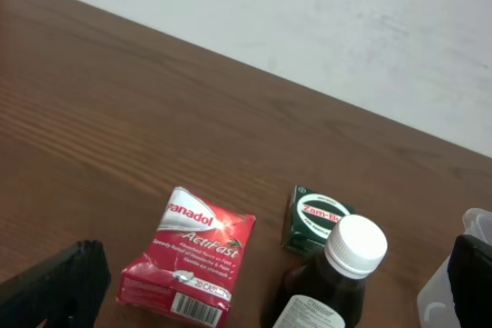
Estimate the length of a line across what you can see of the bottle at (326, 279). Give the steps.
True size: about 3.9 cm
Endpoints: (301, 266), (362, 299)
Size in pixels = sqrt((362 - 301)^2 + (299 - 266)^2) = 69 px
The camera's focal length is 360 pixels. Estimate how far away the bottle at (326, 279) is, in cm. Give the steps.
Depth = focal length * true size / size in pixels = 360 * 3.9 / 69 = 20.3 cm
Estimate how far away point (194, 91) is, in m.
0.495
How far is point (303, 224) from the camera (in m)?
0.317
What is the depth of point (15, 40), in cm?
46.2
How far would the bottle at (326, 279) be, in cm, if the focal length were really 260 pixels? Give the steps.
Depth = focal length * true size / size in pixels = 260 * 3.9 / 69 = 14.7 cm
